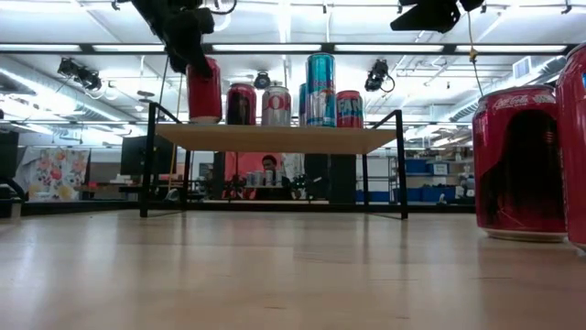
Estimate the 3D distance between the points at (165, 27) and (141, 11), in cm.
11.3
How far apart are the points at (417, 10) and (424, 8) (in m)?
0.010
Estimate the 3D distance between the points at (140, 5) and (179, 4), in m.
0.079
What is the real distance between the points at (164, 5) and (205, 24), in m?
0.077
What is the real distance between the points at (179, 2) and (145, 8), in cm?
7.6
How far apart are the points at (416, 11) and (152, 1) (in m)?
0.455
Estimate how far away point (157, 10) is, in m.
0.547
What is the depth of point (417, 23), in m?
0.414
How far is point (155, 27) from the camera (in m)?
0.556
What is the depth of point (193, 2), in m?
0.625
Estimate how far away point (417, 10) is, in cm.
41.4
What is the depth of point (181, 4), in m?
0.602
